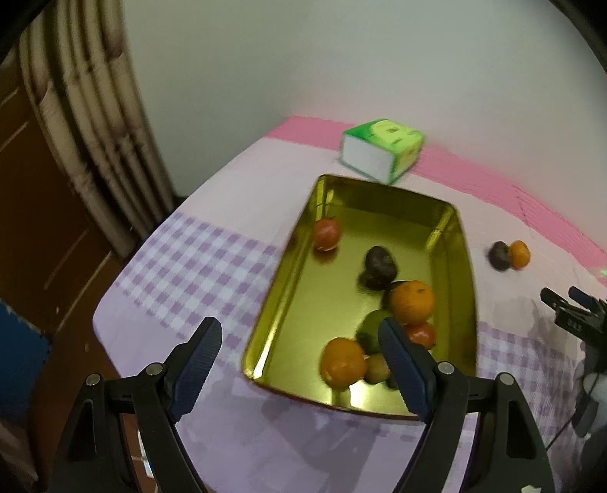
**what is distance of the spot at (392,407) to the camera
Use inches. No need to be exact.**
6 in

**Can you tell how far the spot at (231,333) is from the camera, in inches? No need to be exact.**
8 in

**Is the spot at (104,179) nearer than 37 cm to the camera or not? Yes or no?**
no

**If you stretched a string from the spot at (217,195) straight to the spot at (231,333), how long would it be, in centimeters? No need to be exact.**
21 cm

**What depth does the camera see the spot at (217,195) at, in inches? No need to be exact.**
13 in

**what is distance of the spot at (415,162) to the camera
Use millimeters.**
387 mm

